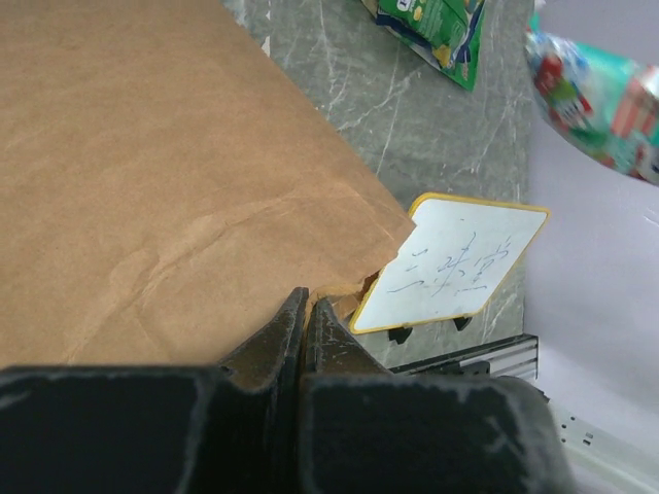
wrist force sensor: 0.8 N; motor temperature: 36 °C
Can you tell how far pixel column 488, row 58 is from the camera? (in cm) Round it. Return JSON. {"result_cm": 72}
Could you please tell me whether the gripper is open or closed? It looks closed.
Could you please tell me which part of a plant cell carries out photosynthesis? The chloroplast.
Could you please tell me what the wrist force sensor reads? 0.8 N
What distance separates the paper bag at column 154, row 185 from the camera? (in cm) Round it. Return JSON. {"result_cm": 18}
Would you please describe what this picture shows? A dark gripper is at the edge of a large sheet or bag of brown paper, with a yellow-edged white board bearing handwritten marks, colourful packets and a grey marbled surface nearby.
What depth does the camera see pixel column 406, row 81 at? (in cm) Round it. Return JSON. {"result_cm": 60}
